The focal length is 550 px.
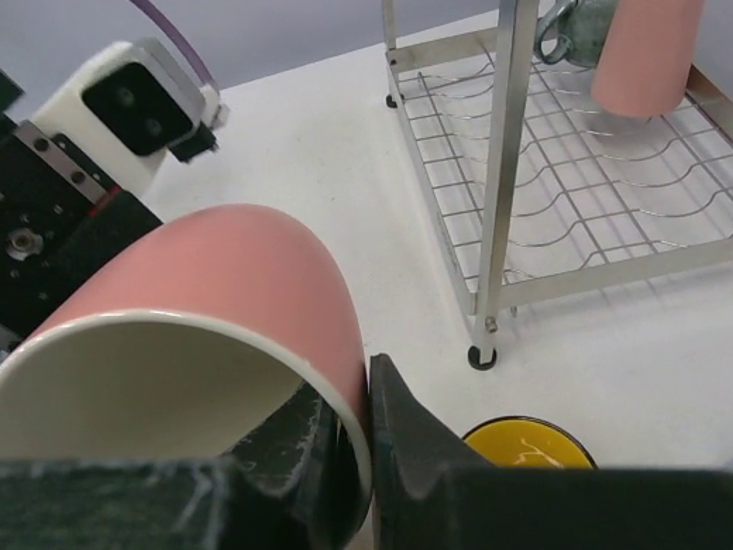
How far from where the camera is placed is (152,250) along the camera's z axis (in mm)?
125

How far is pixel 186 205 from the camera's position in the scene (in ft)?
2.065

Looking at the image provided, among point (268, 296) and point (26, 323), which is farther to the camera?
point (26, 323)

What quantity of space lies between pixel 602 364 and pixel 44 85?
0.811m

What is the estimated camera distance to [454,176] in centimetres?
59.3

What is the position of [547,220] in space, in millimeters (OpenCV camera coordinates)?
(176, -52, 536)

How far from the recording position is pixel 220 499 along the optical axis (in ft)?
0.107

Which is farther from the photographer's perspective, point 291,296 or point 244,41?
point 244,41

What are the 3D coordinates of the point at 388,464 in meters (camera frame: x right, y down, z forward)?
(0.003, 0.028, 0.078)

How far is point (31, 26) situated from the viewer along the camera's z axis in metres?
0.726

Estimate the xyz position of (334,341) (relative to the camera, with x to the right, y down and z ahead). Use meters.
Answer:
(-0.007, 0.015, 0.120)

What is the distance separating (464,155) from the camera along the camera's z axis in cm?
61.2

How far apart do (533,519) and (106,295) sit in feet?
0.307

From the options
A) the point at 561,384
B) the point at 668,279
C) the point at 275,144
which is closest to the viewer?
the point at 561,384

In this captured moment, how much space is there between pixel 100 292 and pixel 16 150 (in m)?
0.173

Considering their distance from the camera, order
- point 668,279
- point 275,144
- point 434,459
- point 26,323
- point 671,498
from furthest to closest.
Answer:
point 275,144, point 668,279, point 26,323, point 434,459, point 671,498

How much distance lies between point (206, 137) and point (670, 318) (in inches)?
15.16

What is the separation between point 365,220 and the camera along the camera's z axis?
571 mm

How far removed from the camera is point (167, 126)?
0.268m

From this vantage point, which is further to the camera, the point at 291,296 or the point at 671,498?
the point at 291,296

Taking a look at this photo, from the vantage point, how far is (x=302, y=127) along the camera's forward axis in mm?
692

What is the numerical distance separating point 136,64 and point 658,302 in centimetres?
42.5

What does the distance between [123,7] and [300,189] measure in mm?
386
